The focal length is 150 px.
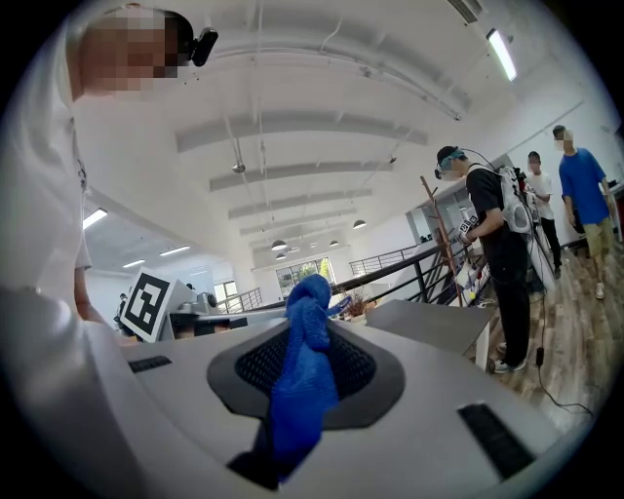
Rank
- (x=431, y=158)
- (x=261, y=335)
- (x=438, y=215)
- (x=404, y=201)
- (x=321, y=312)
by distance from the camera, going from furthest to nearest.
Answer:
(x=404, y=201) > (x=431, y=158) > (x=438, y=215) > (x=321, y=312) > (x=261, y=335)

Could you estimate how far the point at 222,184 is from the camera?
3.04 metres

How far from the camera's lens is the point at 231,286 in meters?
4.78

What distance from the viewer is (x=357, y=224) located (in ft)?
17.11

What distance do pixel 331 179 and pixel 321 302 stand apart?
15.310 ft

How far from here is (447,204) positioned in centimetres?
374.8

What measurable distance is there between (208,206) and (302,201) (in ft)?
9.43

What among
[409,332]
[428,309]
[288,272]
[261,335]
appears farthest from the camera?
[288,272]

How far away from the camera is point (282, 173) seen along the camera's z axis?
3393 mm

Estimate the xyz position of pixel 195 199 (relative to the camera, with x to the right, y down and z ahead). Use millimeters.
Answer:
(-2384, -981, 2481)

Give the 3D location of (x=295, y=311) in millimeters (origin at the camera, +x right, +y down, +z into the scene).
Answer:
(-11, 43, 94)

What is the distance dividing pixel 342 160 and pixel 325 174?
0.63m

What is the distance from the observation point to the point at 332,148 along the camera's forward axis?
307.4 cm

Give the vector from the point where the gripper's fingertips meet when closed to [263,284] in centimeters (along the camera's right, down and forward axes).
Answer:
(-216.3, 162.0, 625.5)

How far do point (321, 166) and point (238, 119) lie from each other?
7.721 feet

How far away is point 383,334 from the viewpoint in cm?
7.1

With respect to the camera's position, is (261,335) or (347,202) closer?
(261,335)

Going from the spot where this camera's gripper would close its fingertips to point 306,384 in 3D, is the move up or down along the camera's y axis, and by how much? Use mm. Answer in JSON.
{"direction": "down", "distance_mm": 28}

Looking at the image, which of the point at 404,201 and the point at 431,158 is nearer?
the point at 431,158

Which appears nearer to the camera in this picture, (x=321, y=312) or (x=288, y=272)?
(x=321, y=312)

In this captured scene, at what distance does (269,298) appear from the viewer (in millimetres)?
6250

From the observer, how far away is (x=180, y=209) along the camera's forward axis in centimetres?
194.0

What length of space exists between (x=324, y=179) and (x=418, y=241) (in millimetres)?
3868

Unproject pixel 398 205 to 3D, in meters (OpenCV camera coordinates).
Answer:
(3.108, -1.511, 4.753)

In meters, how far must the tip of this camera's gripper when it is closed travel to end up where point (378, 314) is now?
1.07

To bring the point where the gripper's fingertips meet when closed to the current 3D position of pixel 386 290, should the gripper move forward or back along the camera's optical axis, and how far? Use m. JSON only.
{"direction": "forward", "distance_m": 1.213}

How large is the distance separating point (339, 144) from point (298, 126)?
1.21 meters
